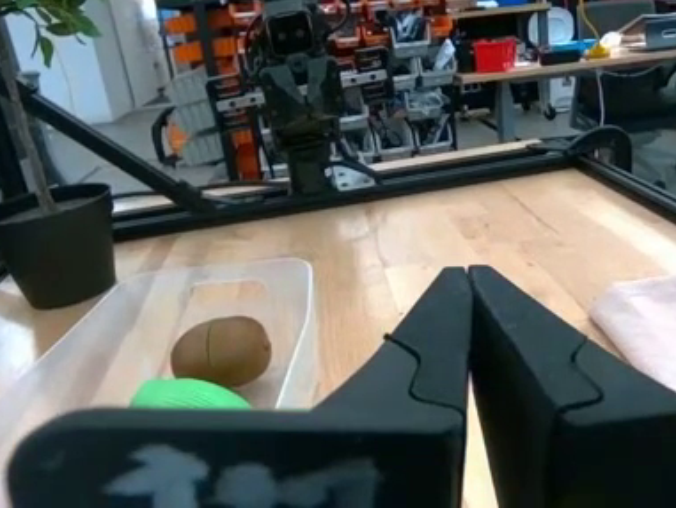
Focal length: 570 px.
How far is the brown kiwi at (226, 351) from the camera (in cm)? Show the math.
Real span ≈ 6.2 cm
Edge pixels: (172, 351), (270, 351)
Span in pixels = 270 - 172 = 98 px
Depth = focal length × real span / span in pixels = 570 × 6.2 / 98 = 36.1 cm
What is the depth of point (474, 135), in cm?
351.7
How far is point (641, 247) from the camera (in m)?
0.540
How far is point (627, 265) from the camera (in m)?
0.510
